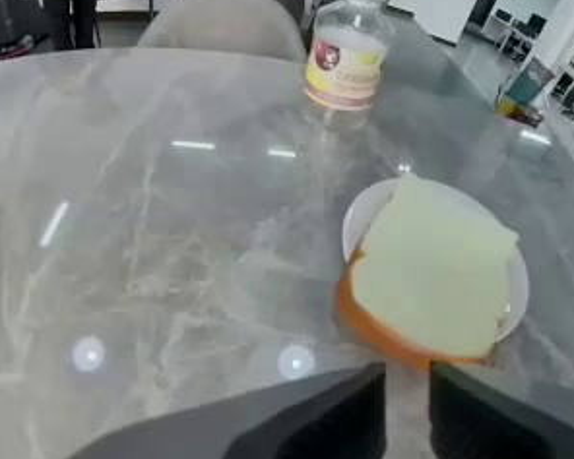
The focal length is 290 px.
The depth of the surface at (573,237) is twenty-two centimetres.
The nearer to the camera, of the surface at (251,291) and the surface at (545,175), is the surface at (251,291).
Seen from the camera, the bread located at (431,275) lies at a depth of sixteen centimetres.
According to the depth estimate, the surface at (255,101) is thirty-two centimetres from the camera.
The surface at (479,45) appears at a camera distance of four hundred ten centimetres.
